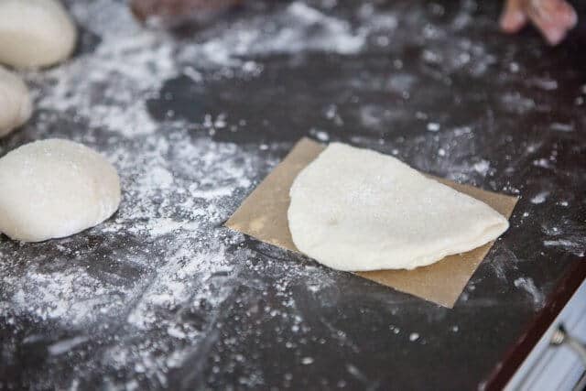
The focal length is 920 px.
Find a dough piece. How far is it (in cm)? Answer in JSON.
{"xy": [382, 214], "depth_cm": 46.2}
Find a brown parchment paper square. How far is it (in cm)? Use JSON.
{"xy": [409, 281], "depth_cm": 44.3}
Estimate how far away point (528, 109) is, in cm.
55.7
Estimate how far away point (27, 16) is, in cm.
58.1
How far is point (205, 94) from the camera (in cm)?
57.7
